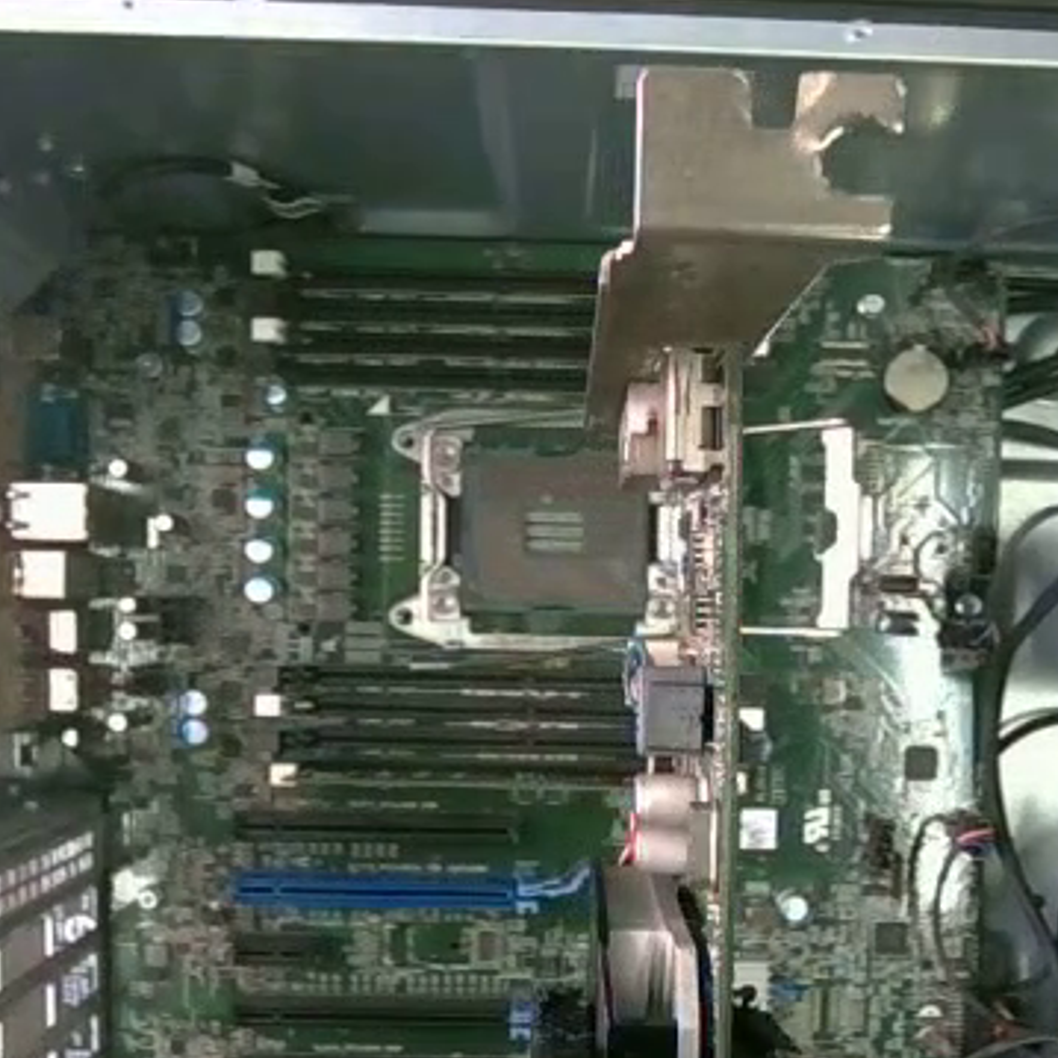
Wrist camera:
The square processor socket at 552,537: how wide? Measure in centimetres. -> I'd estimate 6.0 cm.
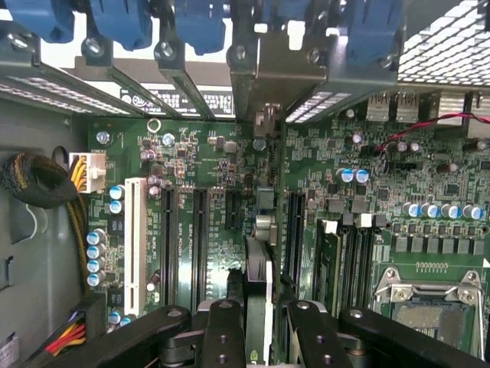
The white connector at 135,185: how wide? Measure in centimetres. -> I'd estimate 1.3 cm.
